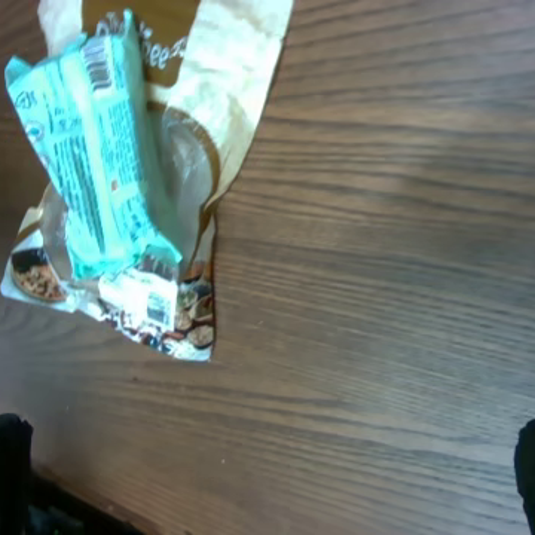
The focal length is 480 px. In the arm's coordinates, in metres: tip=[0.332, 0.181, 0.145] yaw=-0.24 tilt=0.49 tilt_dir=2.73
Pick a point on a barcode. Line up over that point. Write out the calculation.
Barcode: pixel (92, 51)
Where the gripper would land: (442, 240)
Gap right in the image ~ -0.170 m
Gap up in the image ~ 0.084 m
Image right, in the arm's axes = (cos(yaw), sin(yaw)) = (cos(-0.24), sin(-0.24)) = (0.971, -0.238)
Image up, in the arm's axes = (-sin(yaw), cos(yaw)) = (0.238, 0.971)
Move = gap right * image right + gap up * image up = -0.170 * (0.971, -0.238) + 0.084 * (0.238, 0.971) = (-0.145, 0.122) m
Target = tip + move = (0.332, 0.181) + (-0.145, 0.122) = (0.187, 0.303) m
Distance to move = sqrt((-0.145)**2 + 0.122**2) = 0.189 m
Lined up before moving (within 0.02 m)? 0.189 >= 0.02, so no
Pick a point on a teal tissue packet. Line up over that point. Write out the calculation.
Teal tissue packet: pixel (76, 94)
Where the gripper would land: (442, 240)
Gap right in the image ~ -0.178 m
Gap up in the image ~ 0.063 m
Image right, in the arm's axes = (cos(yaw), sin(yaw)) = (cos(-0.24), sin(-0.24)) = (0.971, -0.238)
Image up, in the arm's axes = (-sin(yaw), cos(yaw)) = (0.238, 0.971)
Move = gap right * image right + gap up * image up = -0.178 * (0.971, -0.238) + 0.063 * (0.238, 0.971) = (-0.158, 0.104) m
Target = tip + move = (0.332, 0.181) + (-0.158, 0.104) = (0.174, 0.285) m
Distance to move = sqrt((-0.158)**2 + 0.104**2) = 0.189 m
Lined up before moving (within 0.02 m)? 0.189 >= 0.02, so no
